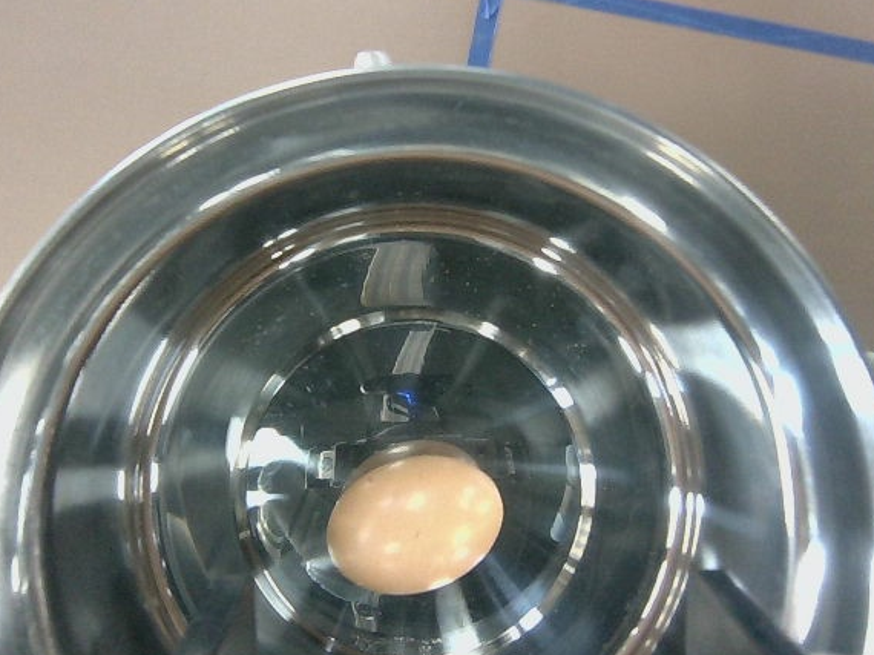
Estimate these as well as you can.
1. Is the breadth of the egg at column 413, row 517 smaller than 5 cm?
No
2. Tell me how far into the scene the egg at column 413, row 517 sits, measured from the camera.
About 23.0 cm from the camera.
